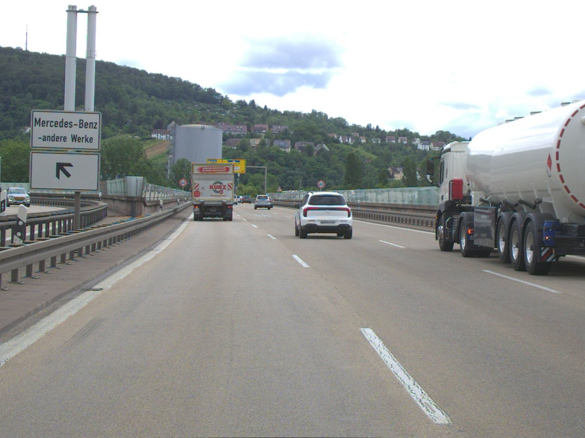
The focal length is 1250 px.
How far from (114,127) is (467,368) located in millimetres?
18825

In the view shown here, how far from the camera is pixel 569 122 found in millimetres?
23222

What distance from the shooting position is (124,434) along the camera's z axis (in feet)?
26.3

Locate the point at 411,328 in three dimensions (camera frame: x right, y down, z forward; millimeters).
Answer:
(1380, 1261, 14553)

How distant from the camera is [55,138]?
94.4 feet

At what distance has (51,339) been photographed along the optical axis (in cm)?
1307

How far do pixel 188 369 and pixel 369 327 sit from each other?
4042 millimetres

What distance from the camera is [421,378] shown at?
10.7 m

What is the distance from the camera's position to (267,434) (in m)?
8.08

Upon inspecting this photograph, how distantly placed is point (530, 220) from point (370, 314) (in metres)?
10.0

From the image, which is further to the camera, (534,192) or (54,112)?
(54,112)

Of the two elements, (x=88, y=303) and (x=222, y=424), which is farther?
(x=88, y=303)

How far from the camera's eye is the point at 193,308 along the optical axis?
54.9 ft

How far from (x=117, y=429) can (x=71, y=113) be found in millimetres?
21230

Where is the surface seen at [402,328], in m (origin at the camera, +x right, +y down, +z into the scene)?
(1.28, 1.26, 14.51)

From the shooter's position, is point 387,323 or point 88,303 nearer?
point 387,323

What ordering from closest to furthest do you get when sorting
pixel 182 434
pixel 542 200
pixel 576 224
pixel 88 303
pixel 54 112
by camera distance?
pixel 182 434 → pixel 88 303 → pixel 576 224 → pixel 542 200 → pixel 54 112

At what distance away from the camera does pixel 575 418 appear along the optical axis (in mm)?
8790

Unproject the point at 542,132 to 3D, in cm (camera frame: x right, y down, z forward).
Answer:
(500, -172, 2513)

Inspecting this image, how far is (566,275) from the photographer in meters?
23.3

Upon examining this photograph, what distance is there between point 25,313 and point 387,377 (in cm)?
592

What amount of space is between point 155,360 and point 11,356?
54.9 inches

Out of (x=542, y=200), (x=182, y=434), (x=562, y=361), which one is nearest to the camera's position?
(x=182, y=434)
